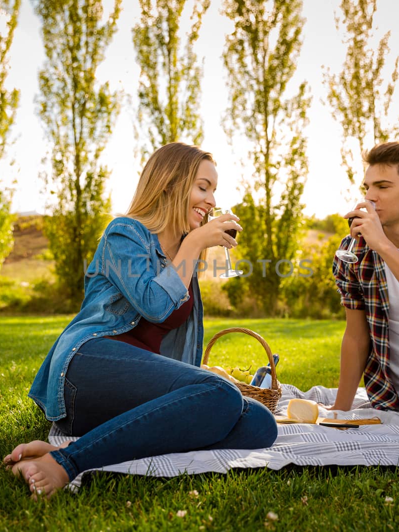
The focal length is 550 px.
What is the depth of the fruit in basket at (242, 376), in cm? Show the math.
Edge pixels: (227, 370), (252, 377)
Real size ≈ 18.1 cm
Size in pixels = √((252 - 227)² + (377 - 370)²) = 26 px
Distance = focal length · real size / size in pixels = 550 · 18.1 / 26 = 382.9 cm
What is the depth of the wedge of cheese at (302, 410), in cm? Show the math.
Edge pixels: (286, 410), (318, 410)
Real size ≈ 18.8 cm
Size in pixels = 318 - 286 = 32 px
Distance = focal length · real size / size in pixels = 550 · 18.8 / 32 = 323.1 cm
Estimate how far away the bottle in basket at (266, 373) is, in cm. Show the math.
Edge pixels: (273, 354), (262, 387)
Real size ≈ 23.9 cm
Size in pixels = √((273 - 262)² + (387 - 354)²) = 35 px
Distance = focal length · real size / size in pixels = 550 · 23.9 / 35 = 375.6 cm
